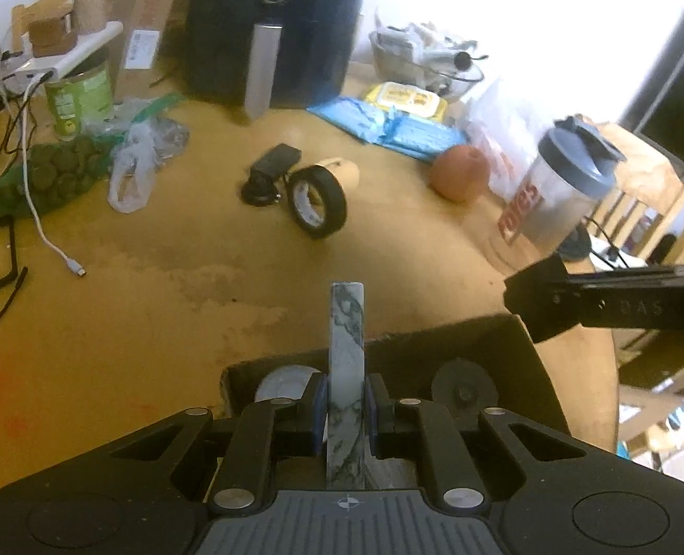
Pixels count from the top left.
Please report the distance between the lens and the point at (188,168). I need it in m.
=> 0.434
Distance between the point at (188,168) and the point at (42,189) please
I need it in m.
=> 0.182
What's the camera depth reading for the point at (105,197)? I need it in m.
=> 0.381
